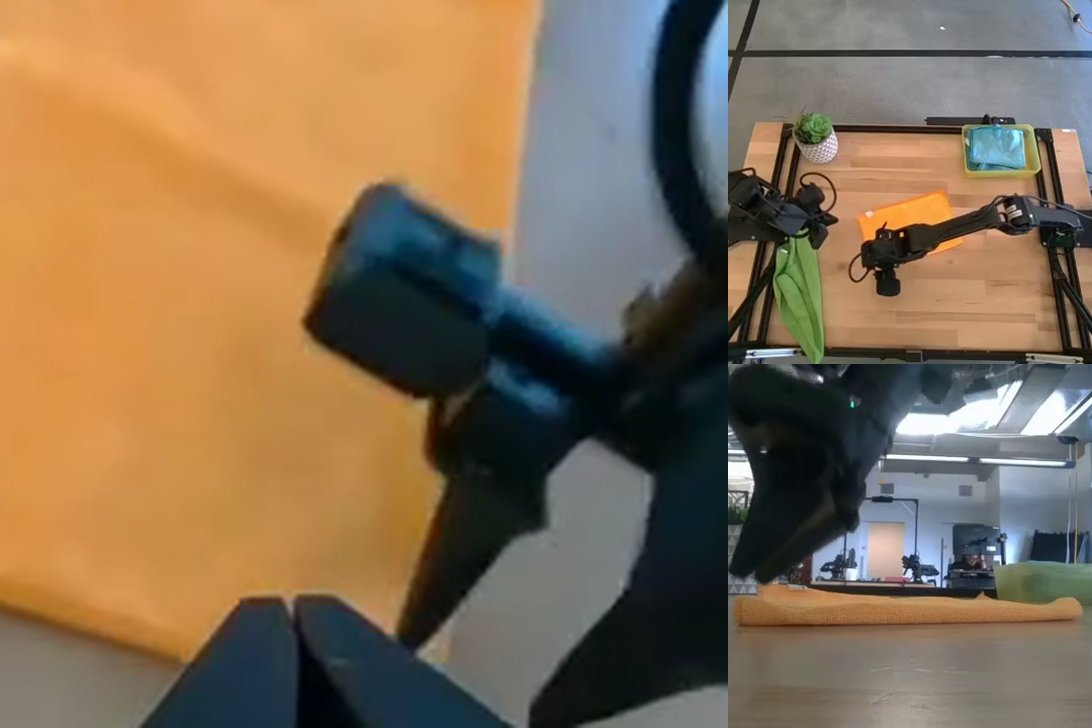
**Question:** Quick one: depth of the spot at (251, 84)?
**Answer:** 39.1 cm

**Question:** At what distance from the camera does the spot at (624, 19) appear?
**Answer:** 49.5 cm

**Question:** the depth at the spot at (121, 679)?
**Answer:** 29.5 cm

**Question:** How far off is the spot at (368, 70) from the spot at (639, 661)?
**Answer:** 22.4 cm

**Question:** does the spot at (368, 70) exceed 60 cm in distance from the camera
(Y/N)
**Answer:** N

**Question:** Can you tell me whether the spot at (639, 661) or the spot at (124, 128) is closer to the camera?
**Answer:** the spot at (639, 661)

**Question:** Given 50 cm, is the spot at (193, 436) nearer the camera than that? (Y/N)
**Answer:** Y

